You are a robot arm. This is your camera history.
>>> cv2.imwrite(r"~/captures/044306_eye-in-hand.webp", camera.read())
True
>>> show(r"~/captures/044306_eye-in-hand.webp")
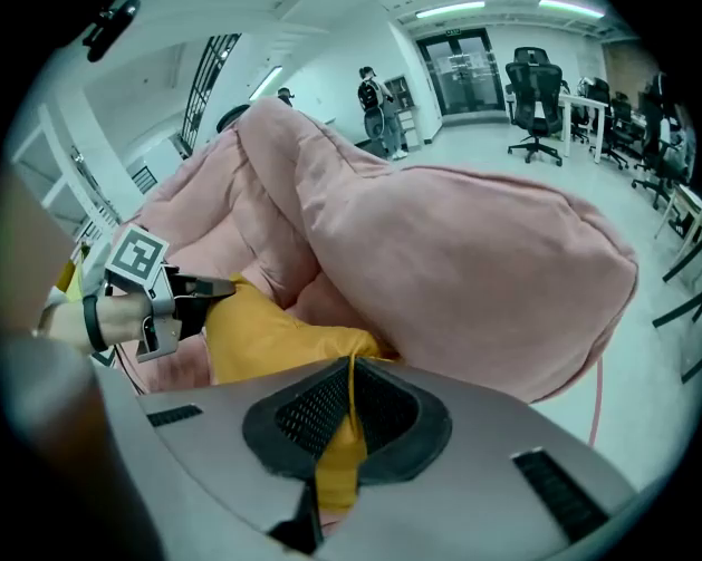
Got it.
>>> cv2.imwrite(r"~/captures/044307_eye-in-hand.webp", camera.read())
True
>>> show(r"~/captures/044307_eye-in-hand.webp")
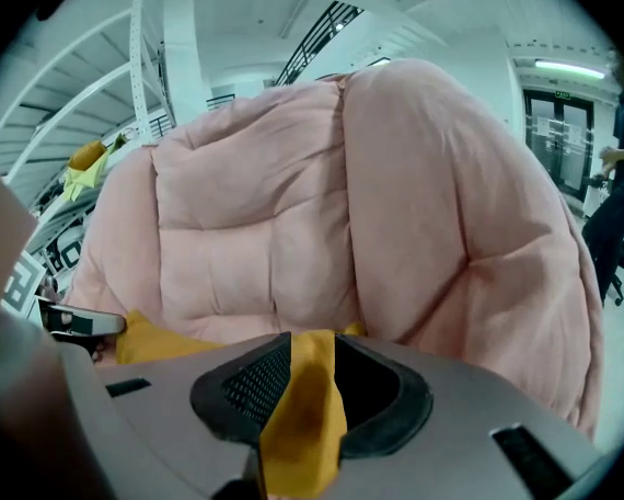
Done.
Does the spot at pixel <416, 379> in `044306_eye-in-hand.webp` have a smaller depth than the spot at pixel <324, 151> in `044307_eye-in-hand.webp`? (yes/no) Yes.
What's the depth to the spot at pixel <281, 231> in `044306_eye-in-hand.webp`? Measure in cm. 36.1 cm.
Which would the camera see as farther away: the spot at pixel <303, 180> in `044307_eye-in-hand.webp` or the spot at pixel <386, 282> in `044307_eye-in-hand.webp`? The spot at pixel <303, 180> in `044307_eye-in-hand.webp`.
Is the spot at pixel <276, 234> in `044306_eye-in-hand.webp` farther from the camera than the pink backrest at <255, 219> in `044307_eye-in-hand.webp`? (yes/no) Yes.
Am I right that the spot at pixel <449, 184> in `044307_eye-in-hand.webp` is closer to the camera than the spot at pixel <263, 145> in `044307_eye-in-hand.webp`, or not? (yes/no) Yes.
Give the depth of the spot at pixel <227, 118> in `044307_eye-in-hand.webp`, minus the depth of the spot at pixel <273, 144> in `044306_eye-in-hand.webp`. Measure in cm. -6.3 cm.
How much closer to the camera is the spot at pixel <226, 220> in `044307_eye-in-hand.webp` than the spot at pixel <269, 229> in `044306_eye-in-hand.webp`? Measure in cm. 12.3 cm.
